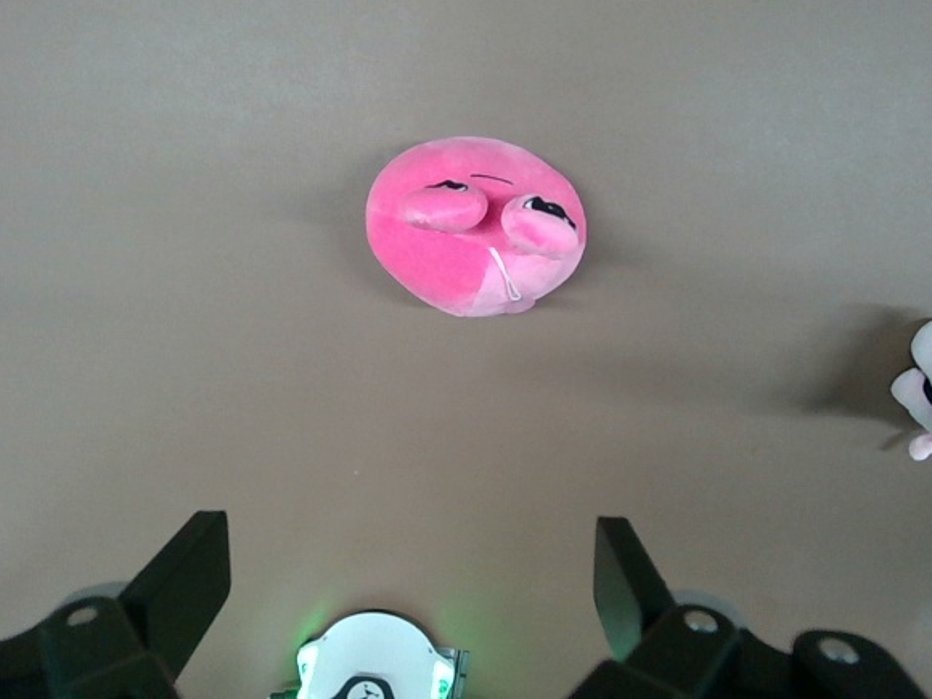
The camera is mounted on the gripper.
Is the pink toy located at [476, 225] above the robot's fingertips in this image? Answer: yes
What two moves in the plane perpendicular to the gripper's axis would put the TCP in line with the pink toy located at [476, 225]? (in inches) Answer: right by 1.1; up by 4.1
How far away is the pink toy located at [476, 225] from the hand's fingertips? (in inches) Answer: 12.7
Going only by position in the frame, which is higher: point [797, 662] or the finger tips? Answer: the finger tips
